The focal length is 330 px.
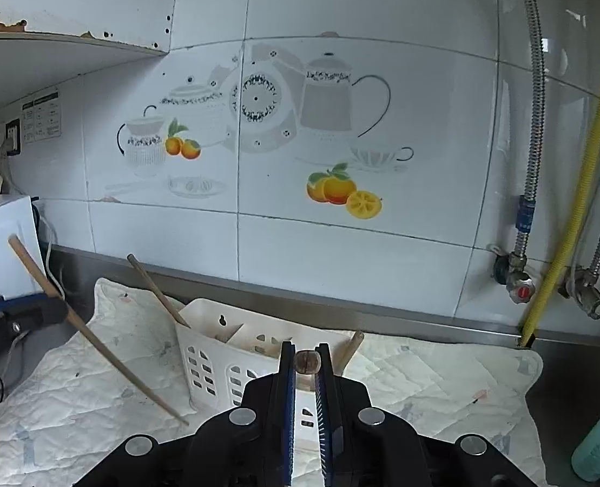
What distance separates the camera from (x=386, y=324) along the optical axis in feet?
1.48

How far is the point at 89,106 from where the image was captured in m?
0.48

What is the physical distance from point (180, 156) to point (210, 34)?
0.625 feet

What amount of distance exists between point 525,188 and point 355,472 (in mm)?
394

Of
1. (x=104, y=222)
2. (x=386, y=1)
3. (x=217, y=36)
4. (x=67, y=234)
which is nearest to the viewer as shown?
(x=386, y=1)

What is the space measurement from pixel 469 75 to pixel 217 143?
0.35 metres

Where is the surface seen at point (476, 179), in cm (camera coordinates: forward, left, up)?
(37.7, -22.4, 8.5)

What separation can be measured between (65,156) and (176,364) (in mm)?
466

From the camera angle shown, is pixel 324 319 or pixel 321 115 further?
pixel 324 319

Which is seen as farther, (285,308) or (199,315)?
(285,308)

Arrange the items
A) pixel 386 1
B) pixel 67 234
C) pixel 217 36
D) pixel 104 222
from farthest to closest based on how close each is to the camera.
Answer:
pixel 67 234 > pixel 104 222 > pixel 217 36 > pixel 386 1

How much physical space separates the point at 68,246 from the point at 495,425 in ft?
2.87

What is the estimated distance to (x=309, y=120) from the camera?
41.0cm

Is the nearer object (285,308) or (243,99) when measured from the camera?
(243,99)

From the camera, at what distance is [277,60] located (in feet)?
1.29

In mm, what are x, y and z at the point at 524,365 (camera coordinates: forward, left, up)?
(389, -336, -174)

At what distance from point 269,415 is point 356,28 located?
0.43m

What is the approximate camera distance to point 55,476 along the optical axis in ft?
0.79

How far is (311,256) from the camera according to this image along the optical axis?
18.58 inches

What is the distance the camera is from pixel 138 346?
499 mm

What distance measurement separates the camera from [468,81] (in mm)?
340

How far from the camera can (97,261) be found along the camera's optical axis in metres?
0.57

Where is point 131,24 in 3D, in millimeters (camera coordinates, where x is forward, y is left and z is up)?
(327, 219, 295)
